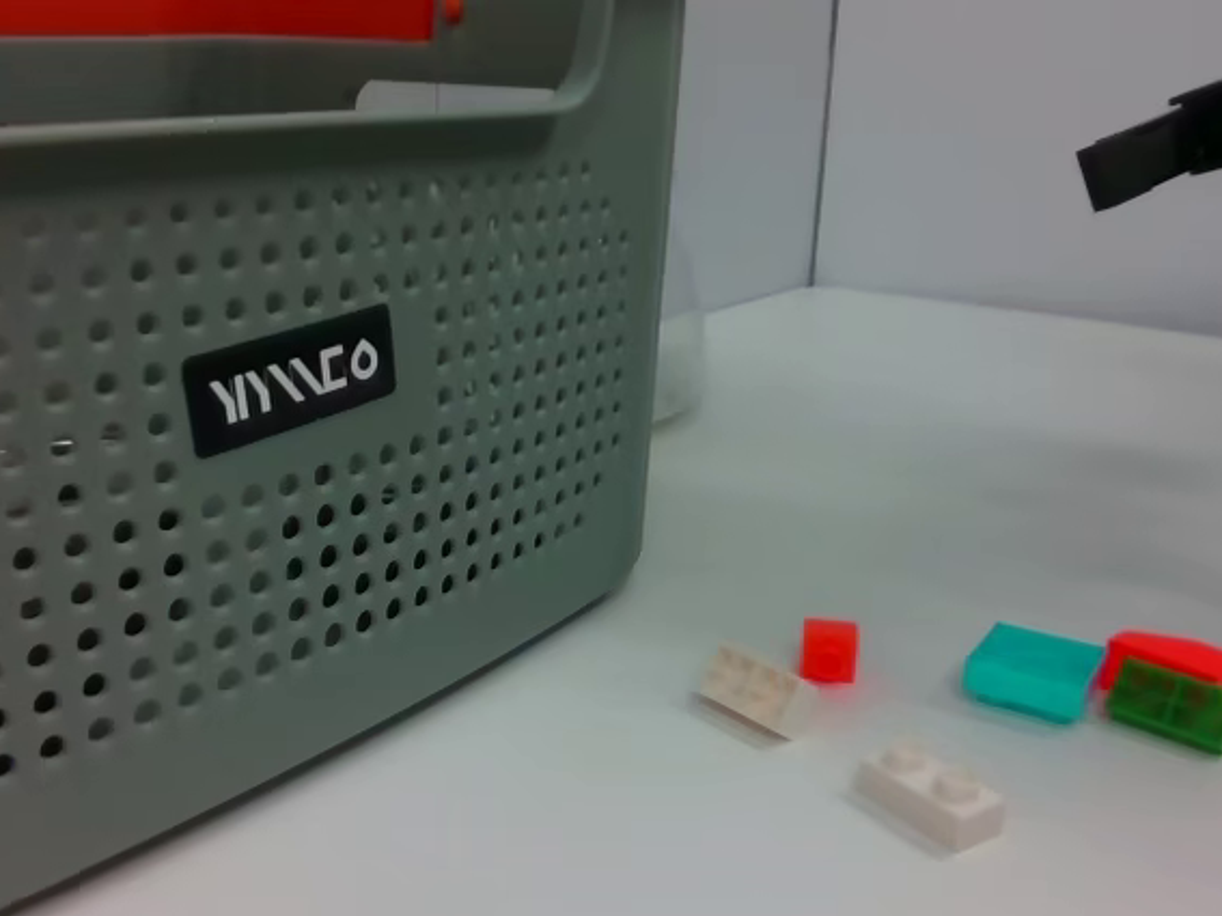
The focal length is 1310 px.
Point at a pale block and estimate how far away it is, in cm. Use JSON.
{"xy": [751, 688], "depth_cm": 35.8}
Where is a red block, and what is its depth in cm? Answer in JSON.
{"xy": [828, 641], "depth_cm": 37.9}
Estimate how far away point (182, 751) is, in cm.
29.1
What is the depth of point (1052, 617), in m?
0.428
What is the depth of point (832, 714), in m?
0.366
